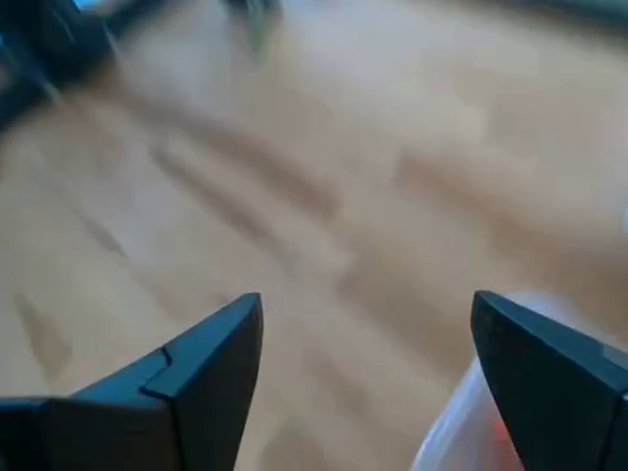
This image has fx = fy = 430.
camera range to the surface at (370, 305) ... 347 mm
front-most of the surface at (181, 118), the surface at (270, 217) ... the surface at (270, 217)
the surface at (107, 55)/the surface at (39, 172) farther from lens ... the surface at (107, 55)
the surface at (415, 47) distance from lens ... 470 mm
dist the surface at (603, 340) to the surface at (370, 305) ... 171 mm
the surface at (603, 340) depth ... 296 mm
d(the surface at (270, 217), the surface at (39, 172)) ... 307 mm
